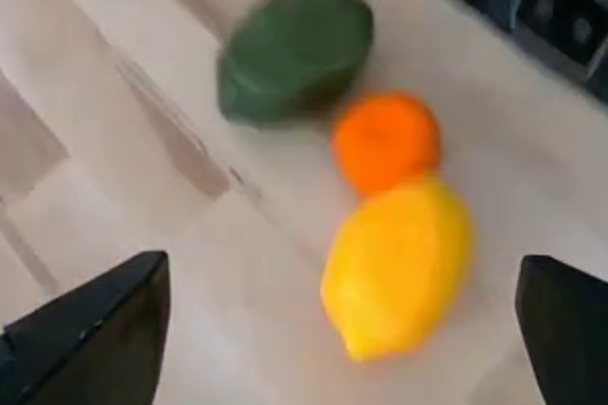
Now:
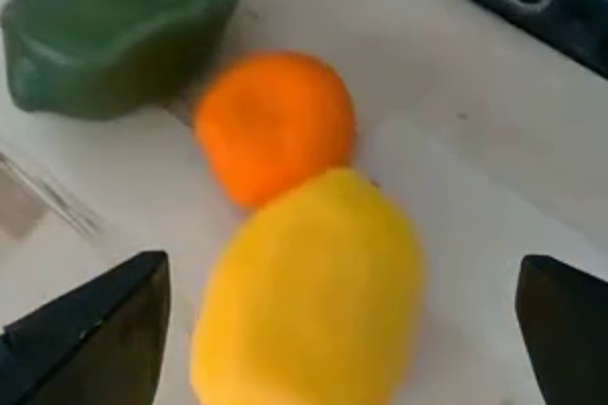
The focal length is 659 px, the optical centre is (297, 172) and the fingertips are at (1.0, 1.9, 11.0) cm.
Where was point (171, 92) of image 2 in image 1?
[317, 112]
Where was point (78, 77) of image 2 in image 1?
[264, 101]
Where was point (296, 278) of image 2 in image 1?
[393, 241]
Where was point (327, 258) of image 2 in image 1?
[412, 234]
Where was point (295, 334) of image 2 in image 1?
[386, 278]
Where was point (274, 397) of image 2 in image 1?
[371, 313]
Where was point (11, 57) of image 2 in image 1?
[224, 85]
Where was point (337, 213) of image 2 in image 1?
[421, 207]
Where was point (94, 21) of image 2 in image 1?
[277, 67]
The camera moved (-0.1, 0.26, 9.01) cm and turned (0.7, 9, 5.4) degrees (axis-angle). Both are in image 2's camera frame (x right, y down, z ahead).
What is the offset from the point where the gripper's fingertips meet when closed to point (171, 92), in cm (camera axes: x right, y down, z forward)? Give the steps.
Match in image 1: (317, 112)
Lens distortion: small
Corrected for the turn = (317, 112) rotated by (-0.7, -9, -5.4) degrees = (208, 123)
Disparity in x = 208 − 171 = 37 px
Pixels from centre = 208 − 297 = -89 px
Depth = (focal length × move right − pixels from centre × move ahead) / disparity = (659 × (-0.1) − (-89) × 9.01) / 37 = (-65.9 − (-801.89)) / 37 = 735.99 / 37 = 19.9 cm
Right of the camera = (x − centre x) × depth / focal length = (171 − 297) × 19.9 / 659 = -3.8 cm
Down from the camera = (y − centre y) × depth / focal length = (92 − 172) × 19.9 / 659 = -2.4 cm
Offset = (right, down, depth) − fingertips = (-3.8, -2.4, 19.9) − (1.0, 1.9, 11.0) = (-4.8, -4.3, 8.9) cm
Between the fingers? no
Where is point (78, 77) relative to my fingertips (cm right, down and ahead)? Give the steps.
Match in image 1: (264, 101)
Lens distortion: small
Corrected for the turn = (264, 101) rotated by (-0.7, -9, -5.4) degrees = (152, 116)
Disparity in x = 152 − 78 = 74 px
Pixels from centre = 152 − 297 = -145 px
Depth = (focal length × move right − pixels from centre × move ahead) / disparity = (659 × (-0.1) − (-145) × 9.01) / 74 = (-65.9 − (-1306.45)) / 74 = 1240.55 / 74 = 16.8 cm
Right of the camera = (x − centre x) × depth / focal length = (78 − 297) × 16.8 / 659 = -5.6 cm
Down from the camera = (y − centre y) × depth / focal length = (77 − 172) × 16.8 / 659 = -2.4 cm
Offset = (right, down, depth) − fingertips = (-5.6, -2.4, 16.8) − (1.0, 1.9, 11.0) = (-6.6, -4.3, 5.8) cm
Between the fingers? no
